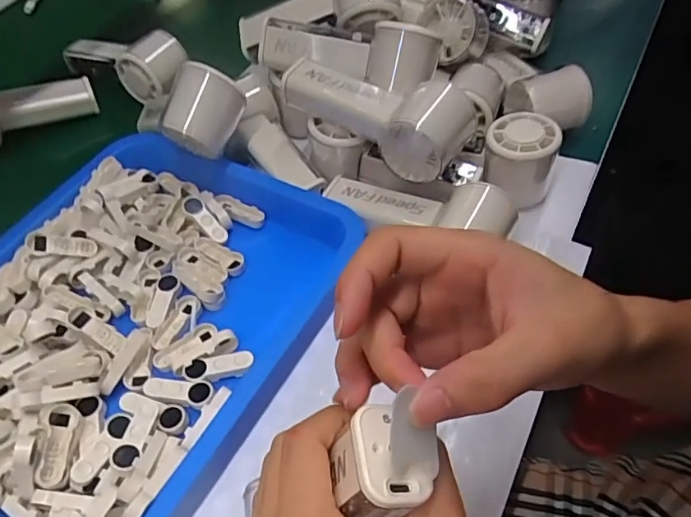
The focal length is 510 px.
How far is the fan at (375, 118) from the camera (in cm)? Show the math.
Opposite edges: (298, 61), (451, 161)
Physical size ≈ 14.9 cm
Apparent size = sqrt((451 - 298)^2 + (161 - 61)^2) = 183 px
Distance = focal length * physical size / apparent size = 510 * 14.9 / 183 = 41.5 cm
